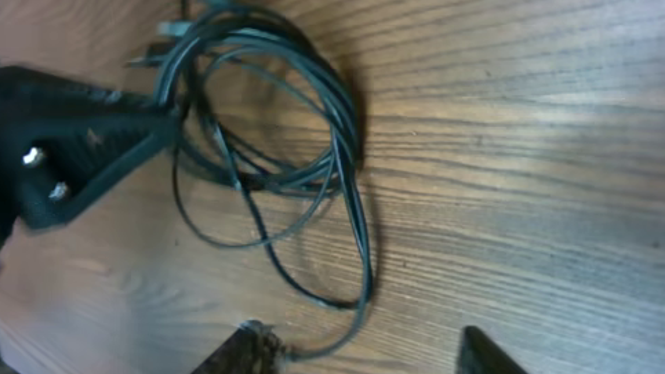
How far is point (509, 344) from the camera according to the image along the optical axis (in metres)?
0.234

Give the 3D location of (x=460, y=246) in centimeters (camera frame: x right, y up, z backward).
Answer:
(7.0, -3.2, -23.9)

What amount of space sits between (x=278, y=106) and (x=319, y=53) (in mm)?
50

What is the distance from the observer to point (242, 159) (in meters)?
0.325

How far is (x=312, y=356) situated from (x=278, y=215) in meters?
0.108

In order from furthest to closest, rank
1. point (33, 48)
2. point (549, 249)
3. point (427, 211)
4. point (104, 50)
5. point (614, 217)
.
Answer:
point (33, 48) → point (104, 50) → point (427, 211) → point (549, 249) → point (614, 217)

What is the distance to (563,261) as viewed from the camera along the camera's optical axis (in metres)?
0.207

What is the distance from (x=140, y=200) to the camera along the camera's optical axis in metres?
0.437

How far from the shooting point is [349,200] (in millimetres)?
268

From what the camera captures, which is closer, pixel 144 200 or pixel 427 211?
pixel 427 211

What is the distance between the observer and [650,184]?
177 millimetres

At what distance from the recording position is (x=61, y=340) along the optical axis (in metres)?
0.649

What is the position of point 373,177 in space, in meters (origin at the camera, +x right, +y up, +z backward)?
(0.025, 0.006, -0.265)

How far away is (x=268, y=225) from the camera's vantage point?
0.332m

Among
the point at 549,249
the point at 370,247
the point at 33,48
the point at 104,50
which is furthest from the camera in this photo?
the point at 33,48

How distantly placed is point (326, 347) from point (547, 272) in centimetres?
17.2

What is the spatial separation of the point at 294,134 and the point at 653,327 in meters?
0.222

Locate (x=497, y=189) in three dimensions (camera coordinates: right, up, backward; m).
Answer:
(0.083, -0.001, -0.219)

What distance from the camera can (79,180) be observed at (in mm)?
230

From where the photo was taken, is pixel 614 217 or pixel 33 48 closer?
pixel 614 217

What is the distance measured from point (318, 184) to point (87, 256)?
37.5 cm

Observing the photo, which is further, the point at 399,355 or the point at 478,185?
the point at 399,355

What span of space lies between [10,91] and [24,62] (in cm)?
38.1
